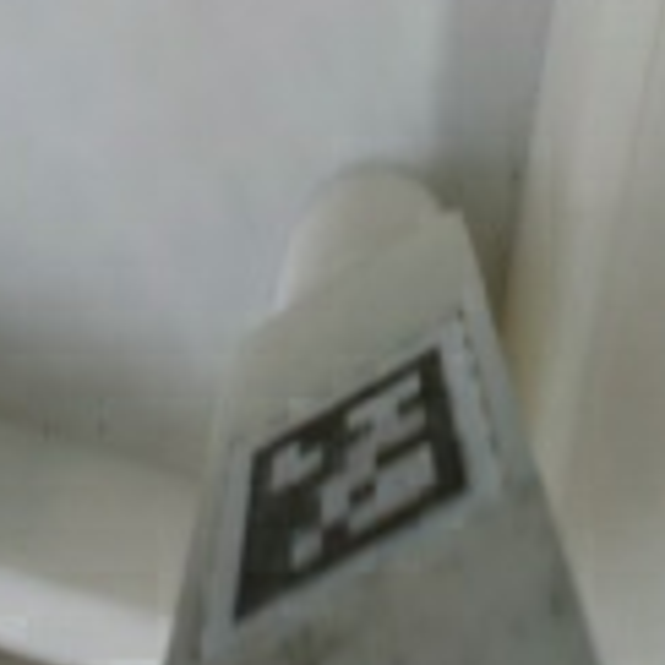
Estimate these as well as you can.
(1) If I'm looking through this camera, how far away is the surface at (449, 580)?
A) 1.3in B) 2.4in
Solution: B) 2.4in
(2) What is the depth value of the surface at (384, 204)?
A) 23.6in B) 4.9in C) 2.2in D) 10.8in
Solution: B) 4.9in
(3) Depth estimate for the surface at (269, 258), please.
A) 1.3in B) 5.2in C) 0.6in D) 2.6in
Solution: B) 5.2in
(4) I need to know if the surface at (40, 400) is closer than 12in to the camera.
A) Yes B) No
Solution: A) Yes
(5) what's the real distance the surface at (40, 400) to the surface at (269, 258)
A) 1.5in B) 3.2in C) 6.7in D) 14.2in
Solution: A) 1.5in
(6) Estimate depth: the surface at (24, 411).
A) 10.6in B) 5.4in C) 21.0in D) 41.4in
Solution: B) 5.4in
